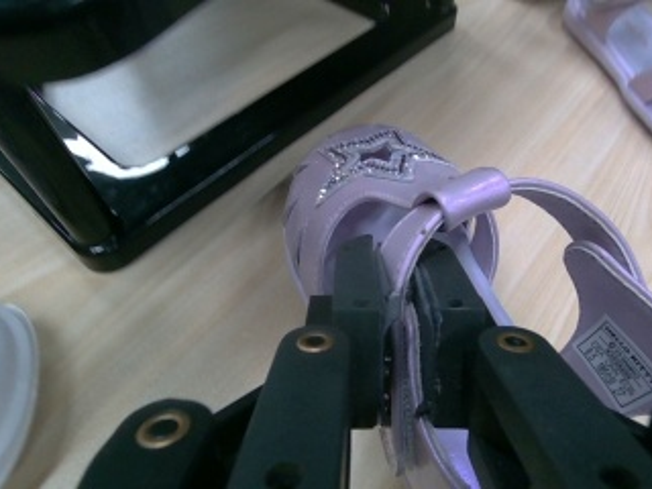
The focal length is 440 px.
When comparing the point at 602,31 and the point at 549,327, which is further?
the point at 602,31

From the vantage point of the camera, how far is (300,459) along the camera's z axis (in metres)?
0.050

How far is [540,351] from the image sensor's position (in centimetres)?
6.6

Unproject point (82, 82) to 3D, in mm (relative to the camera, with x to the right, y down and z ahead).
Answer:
(-137, -91, 255)

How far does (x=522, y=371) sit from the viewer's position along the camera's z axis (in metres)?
0.062

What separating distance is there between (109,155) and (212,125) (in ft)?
0.164

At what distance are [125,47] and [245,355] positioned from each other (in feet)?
0.354

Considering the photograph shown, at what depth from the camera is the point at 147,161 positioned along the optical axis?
0.728 ft

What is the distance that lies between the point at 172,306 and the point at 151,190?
53 millimetres

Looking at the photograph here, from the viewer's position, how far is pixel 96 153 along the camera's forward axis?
208 mm

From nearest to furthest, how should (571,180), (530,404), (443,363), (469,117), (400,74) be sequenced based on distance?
(530,404), (443,363), (571,180), (469,117), (400,74)

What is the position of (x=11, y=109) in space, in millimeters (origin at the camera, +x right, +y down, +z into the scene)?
(-88, -38, 128)

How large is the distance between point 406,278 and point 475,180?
0.98 inches

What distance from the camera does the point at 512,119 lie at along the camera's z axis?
0.788 ft

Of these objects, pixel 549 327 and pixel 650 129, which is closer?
pixel 549 327

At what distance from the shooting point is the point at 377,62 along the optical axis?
25.0cm

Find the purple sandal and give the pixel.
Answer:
(396,192)

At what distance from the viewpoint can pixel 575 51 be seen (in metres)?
0.276
